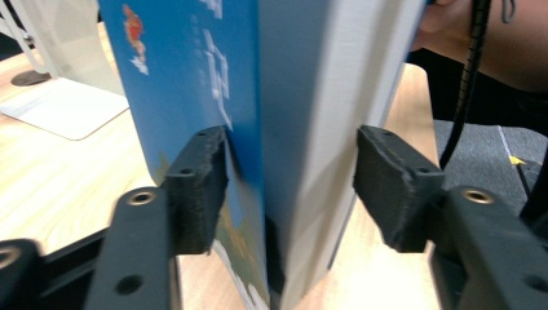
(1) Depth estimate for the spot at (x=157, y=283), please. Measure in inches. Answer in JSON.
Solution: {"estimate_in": 1.9}
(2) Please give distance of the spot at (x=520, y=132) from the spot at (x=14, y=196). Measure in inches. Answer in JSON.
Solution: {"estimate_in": 79.2}
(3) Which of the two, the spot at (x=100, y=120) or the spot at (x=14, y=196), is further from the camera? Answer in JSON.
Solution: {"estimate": "spot at (x=100, y=120)"}
